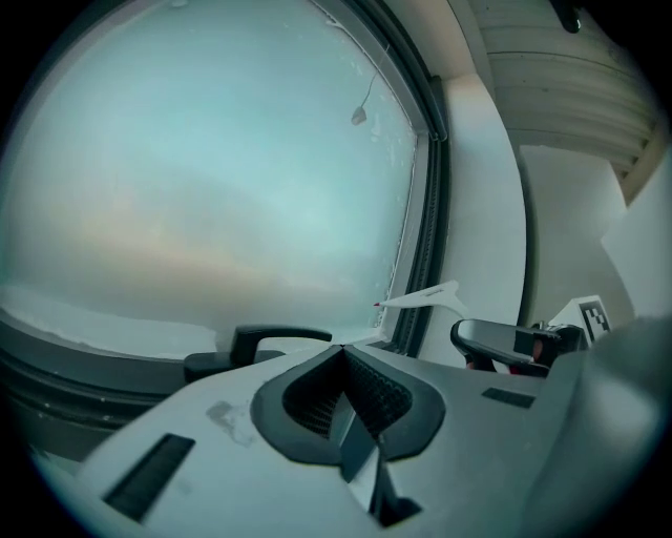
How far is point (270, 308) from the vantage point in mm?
196

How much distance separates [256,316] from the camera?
183mm

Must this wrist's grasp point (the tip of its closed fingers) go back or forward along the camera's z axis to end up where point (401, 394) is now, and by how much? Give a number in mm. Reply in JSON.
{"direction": "back", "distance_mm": 54}

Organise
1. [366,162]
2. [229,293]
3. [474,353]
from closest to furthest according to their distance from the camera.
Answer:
[474,353], [229,293], [366,162]

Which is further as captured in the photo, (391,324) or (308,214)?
(391,324)

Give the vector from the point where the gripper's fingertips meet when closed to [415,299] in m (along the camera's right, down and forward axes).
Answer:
(0.085, -0.015, 0.071)

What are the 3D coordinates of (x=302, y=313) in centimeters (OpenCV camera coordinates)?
(-5.6, 6.9, 23.6)

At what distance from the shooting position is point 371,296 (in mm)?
377

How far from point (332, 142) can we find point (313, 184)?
9.0 centimetres

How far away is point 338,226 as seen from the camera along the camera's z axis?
0.265 metres

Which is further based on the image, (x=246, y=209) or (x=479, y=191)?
(x=479, y=191)

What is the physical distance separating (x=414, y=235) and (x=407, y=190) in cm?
15.5

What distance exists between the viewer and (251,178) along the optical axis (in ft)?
0.502

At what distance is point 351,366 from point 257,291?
5.66 inches

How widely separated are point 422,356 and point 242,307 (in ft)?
1.625

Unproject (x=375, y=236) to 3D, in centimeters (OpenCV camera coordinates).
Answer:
(8.2, -7.2, 35.1)

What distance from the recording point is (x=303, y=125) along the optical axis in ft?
0.595

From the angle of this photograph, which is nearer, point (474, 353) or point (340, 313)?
point (474, 353)

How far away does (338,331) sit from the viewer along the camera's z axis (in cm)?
30.6

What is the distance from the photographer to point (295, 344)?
0.699 ft

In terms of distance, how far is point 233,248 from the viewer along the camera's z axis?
0.507 ft

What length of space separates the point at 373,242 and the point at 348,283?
4.47 inches

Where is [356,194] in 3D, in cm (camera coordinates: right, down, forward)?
(3.3, -14.0, 28.5)

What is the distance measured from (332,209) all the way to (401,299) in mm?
172

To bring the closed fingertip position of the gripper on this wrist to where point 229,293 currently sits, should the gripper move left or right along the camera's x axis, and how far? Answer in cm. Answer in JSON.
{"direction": "left", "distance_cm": 13.1}

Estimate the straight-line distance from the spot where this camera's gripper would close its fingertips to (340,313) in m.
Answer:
0.196

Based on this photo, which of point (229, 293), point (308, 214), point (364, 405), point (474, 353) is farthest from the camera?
point (308, 214)
